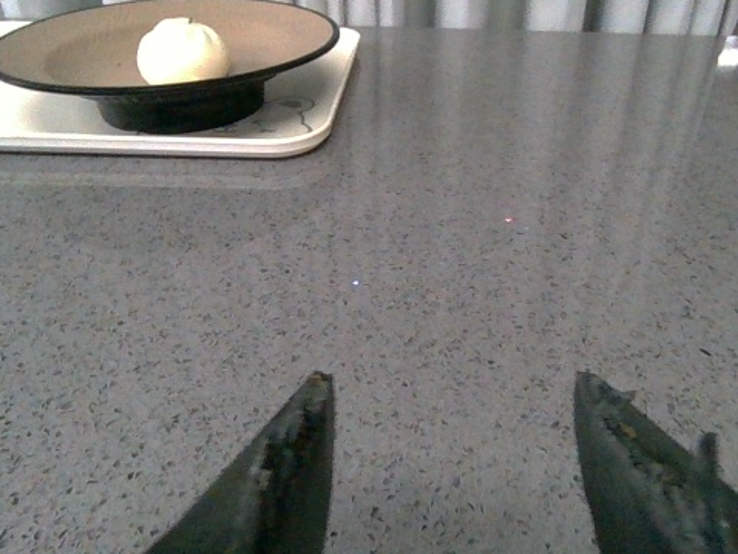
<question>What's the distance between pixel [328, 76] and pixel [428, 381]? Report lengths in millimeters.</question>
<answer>About 353 mm, straight-line.</answer>
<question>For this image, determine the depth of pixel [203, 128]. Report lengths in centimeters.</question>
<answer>Maybe 40.5 cm.</answer>
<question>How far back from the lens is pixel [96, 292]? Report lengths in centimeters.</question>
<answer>The camera is 26.7 cm from pixel [96, 292].</answer>
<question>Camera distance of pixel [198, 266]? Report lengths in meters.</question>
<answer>About 0.283 m from the camera.</answer>
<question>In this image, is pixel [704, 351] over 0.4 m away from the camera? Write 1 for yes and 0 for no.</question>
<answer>0</answer>
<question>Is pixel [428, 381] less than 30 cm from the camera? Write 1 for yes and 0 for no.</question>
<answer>1</answer>
